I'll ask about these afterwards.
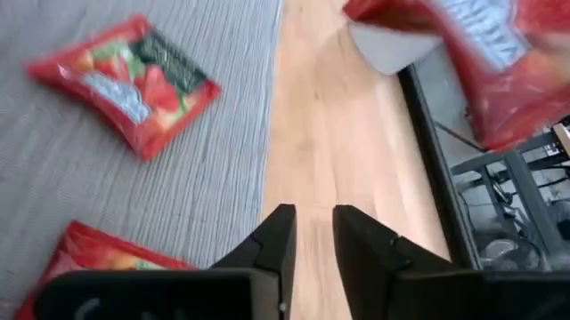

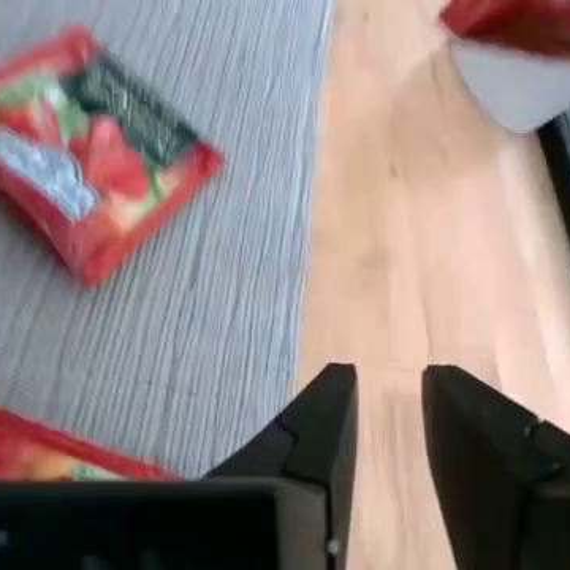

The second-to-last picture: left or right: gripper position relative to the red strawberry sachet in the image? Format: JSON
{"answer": "right"}
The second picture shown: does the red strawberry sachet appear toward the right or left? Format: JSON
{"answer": "left"}
